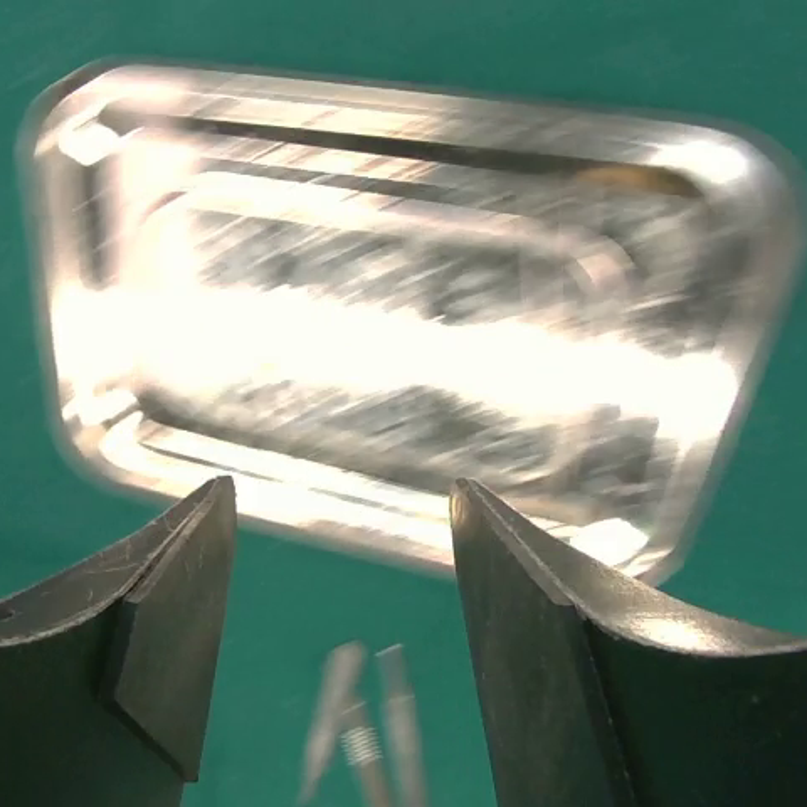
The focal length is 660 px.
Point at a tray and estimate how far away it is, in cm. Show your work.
Position in the image: (417, 321)
Edge pixels: (37, 286), (762, 368)
Size in the image = √((762 − 37)² + (368 − 286)²) = 730 px
Physical size ≈ 26.7 cm
Depth = focal length × physical size ÷ size in the image = 660 × 26.7 ÷ 730 = 24.1 cm
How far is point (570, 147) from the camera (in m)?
0.195
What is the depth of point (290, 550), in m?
0.286
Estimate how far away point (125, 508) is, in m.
0.306
